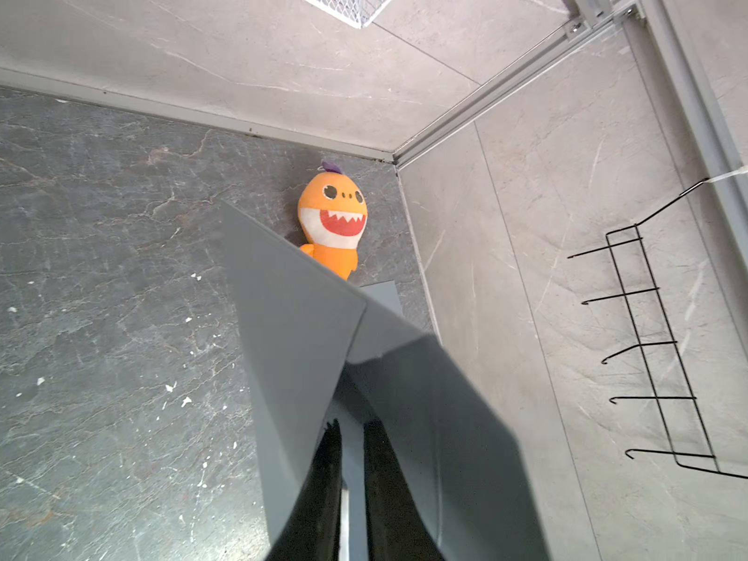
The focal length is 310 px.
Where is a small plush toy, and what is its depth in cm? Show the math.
Position in the image: (330, 205)
Endpoints: (301, 196), (360, 236)
Apparent size = sqrt((360 - 301)^2 + (236 - 196)^2) = 71 px
Physical size ≈ 10.9 cm
Depth = focal length * physical size / apparent size = 310 * 10.9 / 71 = 47.6 cm
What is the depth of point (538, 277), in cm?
60.9
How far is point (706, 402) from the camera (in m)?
0.45
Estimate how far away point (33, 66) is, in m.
0.36
